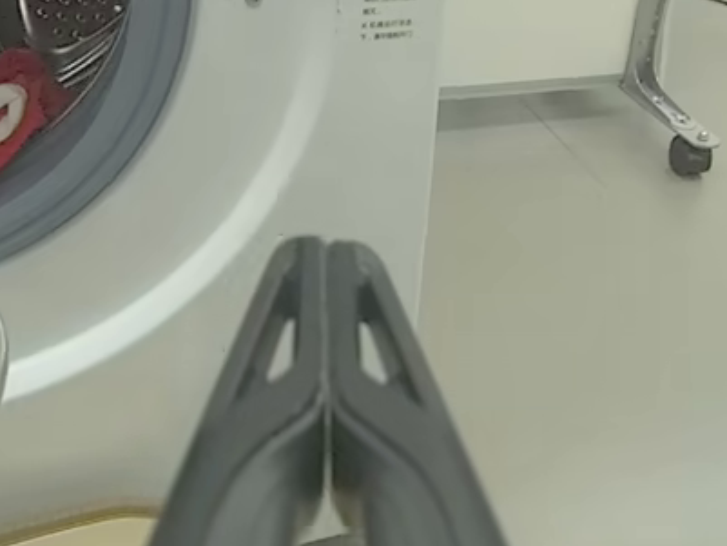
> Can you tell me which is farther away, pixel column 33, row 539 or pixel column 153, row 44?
Pixel column 33, row 539
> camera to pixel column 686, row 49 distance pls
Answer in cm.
143.3 cm
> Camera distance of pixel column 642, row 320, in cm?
91.2 cm
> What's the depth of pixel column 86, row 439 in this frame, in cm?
51.1 cm
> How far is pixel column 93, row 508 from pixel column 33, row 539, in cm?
3.7 cm
